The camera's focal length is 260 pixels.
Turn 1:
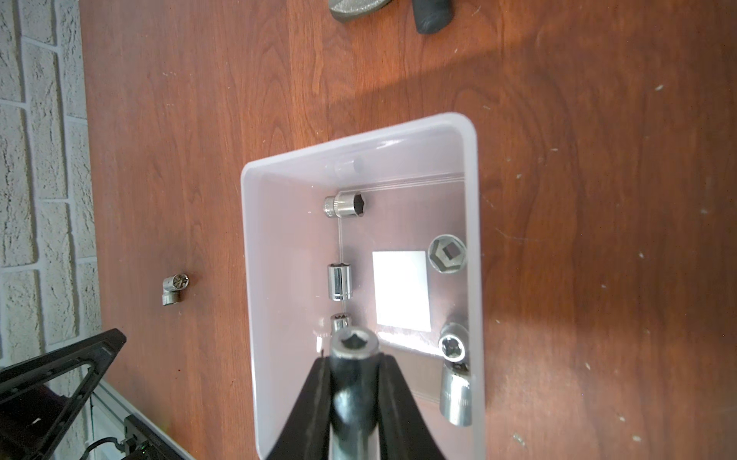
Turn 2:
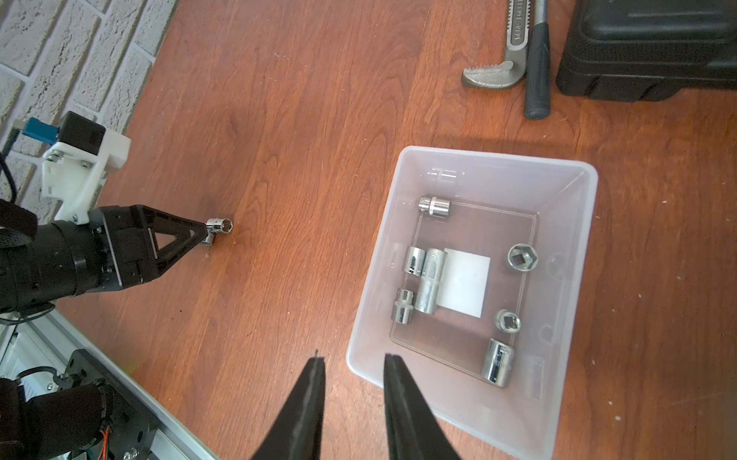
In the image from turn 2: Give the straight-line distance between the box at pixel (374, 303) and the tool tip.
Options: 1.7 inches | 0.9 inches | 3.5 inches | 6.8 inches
3.5 inches
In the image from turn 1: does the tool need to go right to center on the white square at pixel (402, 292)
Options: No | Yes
Yes
